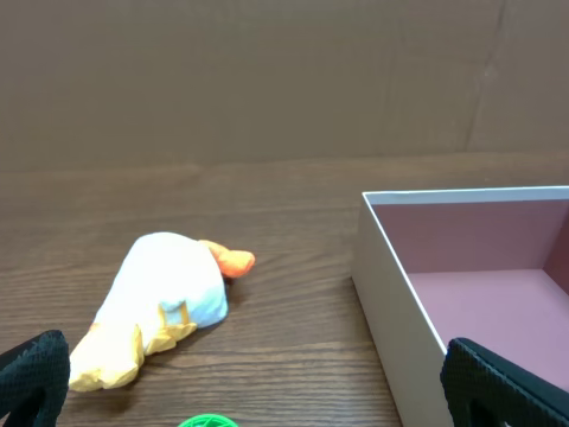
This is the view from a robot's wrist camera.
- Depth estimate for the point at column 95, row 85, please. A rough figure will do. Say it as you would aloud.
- fifty-two centimetres
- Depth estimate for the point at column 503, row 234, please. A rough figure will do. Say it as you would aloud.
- thirty-six centimetres
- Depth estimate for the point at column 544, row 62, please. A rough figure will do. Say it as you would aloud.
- fifty-nine centimetres
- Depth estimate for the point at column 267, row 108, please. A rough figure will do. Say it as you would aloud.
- fifty-seven centimetres
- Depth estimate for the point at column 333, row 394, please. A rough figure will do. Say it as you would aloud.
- twenty-seven centimetres
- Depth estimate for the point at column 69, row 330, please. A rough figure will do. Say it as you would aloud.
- thirty-one centimetres
